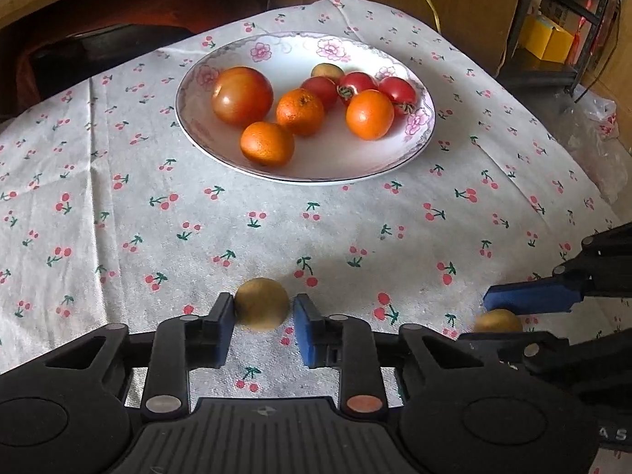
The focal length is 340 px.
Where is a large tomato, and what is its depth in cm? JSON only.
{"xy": [243, 95], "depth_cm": 21.3}
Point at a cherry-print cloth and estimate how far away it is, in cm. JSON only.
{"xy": [84, 213], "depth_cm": 20.8}
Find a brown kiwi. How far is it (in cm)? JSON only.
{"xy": [262, 304], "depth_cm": 14.4}
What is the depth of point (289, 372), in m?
0.152
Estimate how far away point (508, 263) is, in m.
0.176
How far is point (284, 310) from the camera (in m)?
0.149
